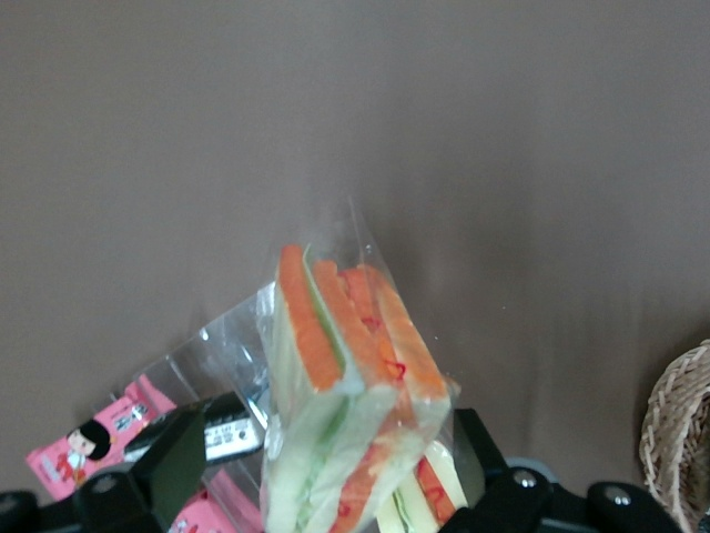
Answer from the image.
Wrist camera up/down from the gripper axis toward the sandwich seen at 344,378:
up
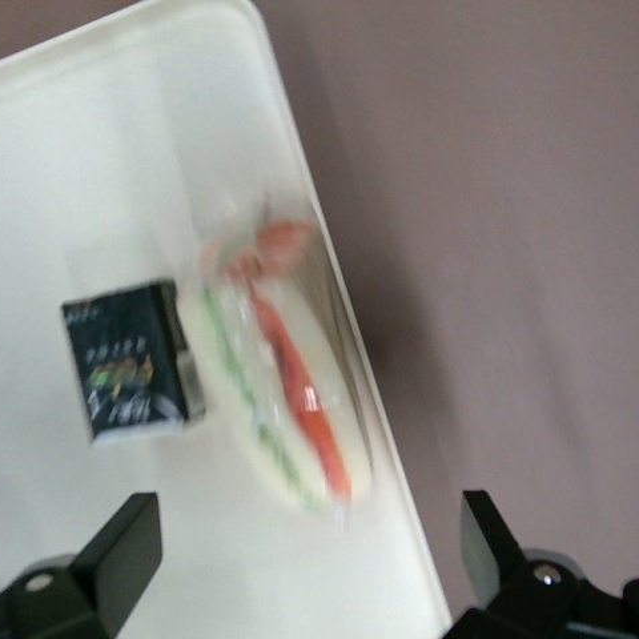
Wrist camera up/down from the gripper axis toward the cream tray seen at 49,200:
up
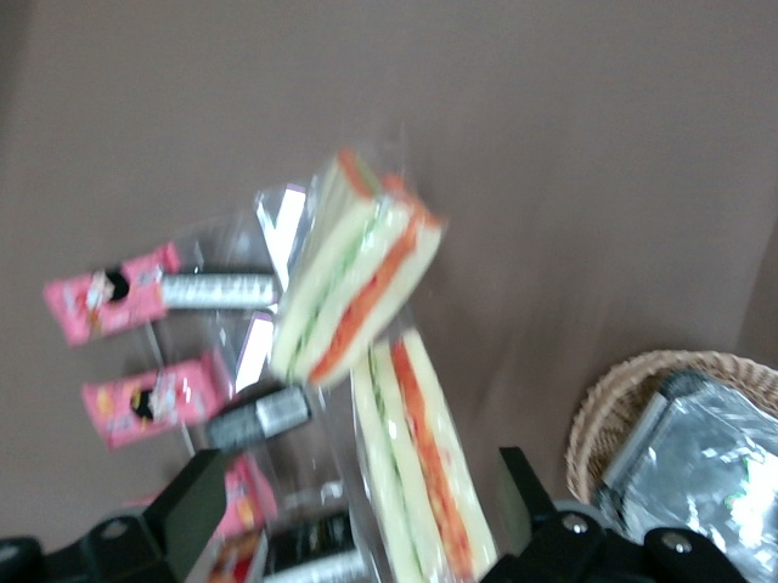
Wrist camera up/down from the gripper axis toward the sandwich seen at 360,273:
up
